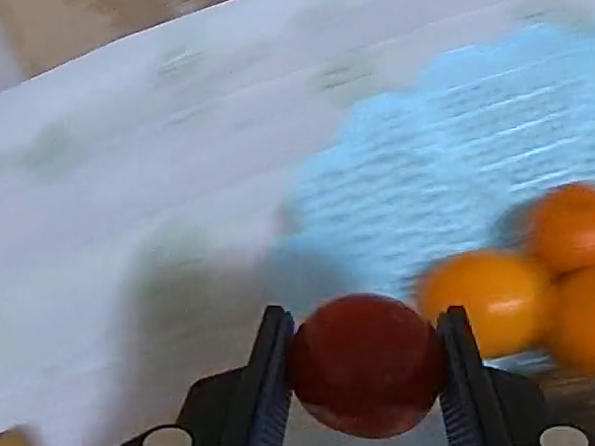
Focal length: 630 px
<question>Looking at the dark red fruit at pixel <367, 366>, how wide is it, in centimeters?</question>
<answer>My estimate is 2.8 cm.</answer>
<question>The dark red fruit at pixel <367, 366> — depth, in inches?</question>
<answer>The camera is 4.1 in from the dark red fruit at pixel <367, 366>.</answer>
